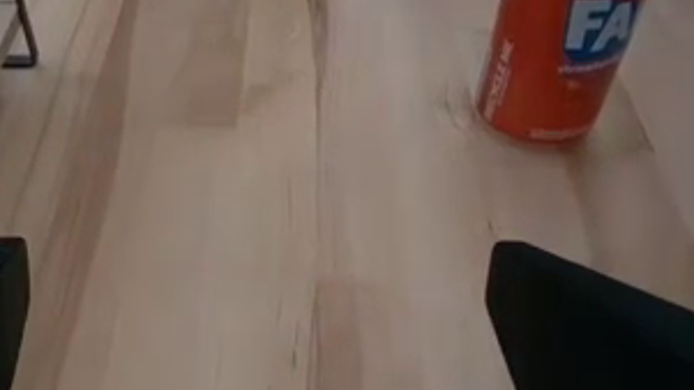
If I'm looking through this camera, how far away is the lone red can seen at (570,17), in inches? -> I'd estimate 14.9 inches.
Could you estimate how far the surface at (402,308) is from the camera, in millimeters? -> I'd estimate 365 millimeters.
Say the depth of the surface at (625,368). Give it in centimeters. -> Maybe 8.7 centimeters.
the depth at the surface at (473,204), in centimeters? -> I'd say 41.5 centimeters.
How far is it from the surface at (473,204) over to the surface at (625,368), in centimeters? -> I'd say 33.0 centimeters.
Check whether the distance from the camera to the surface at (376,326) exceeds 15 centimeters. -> Yes
